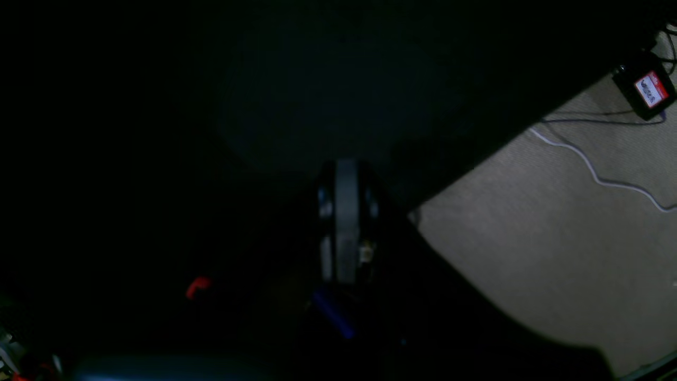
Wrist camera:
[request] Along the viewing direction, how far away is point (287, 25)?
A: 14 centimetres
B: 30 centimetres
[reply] A
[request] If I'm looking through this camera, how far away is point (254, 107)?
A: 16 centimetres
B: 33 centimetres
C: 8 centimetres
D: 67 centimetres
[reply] A
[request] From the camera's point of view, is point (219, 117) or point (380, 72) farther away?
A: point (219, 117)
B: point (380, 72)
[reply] A
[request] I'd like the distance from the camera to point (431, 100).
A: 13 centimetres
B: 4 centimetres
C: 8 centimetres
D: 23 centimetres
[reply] A
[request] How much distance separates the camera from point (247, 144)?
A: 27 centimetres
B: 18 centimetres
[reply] B
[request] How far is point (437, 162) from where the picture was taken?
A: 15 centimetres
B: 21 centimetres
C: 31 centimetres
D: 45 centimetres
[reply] A
